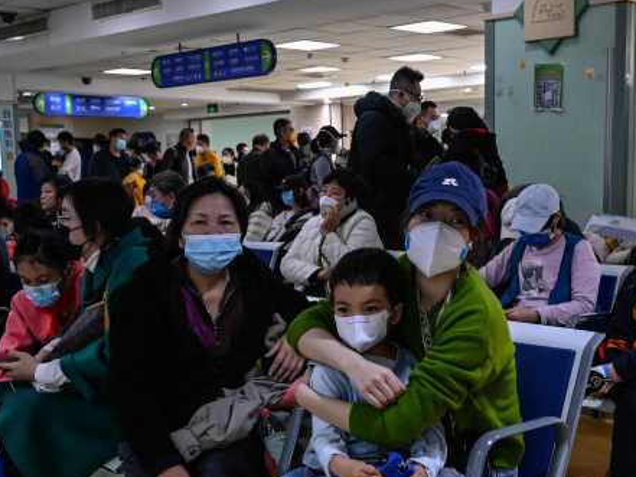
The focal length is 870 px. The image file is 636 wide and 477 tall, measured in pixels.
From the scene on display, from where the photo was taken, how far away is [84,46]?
1203cm

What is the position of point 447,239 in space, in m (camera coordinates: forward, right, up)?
(1.97, 0.30, 0.00)

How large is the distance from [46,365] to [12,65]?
39.8 ft

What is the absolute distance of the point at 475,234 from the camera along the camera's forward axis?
220 centimetres

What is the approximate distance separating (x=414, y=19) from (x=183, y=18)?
10.0ft

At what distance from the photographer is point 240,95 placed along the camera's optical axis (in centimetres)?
2064

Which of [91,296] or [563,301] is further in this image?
[563,301]

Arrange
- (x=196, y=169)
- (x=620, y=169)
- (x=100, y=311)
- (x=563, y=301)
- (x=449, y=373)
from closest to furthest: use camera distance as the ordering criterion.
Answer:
(x=449, y=373) < (x=100, y=311) < (x=563, y=301) < (x=620, y=169) < (x=196, y=169)

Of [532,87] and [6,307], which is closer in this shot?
[6,307]

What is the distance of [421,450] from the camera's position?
74.6 inches

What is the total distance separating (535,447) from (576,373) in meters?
0.21

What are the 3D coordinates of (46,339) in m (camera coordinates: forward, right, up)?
(2.94, -0.90, -0.34)

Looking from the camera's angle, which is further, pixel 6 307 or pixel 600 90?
pixel 600 90

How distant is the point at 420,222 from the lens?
2100 millimetres

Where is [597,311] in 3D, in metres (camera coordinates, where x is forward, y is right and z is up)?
(3.49, 1.14, -0.30)

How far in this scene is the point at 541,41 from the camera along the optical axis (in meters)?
6.44

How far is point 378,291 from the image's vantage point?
195cm

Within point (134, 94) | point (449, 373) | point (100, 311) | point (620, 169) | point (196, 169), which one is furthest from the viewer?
point (134, 94)

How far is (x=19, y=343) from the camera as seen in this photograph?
2.92 m

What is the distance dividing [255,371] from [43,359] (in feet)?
2.31

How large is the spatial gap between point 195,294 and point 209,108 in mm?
20018

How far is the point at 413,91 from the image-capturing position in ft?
16.0

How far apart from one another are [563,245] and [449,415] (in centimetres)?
174
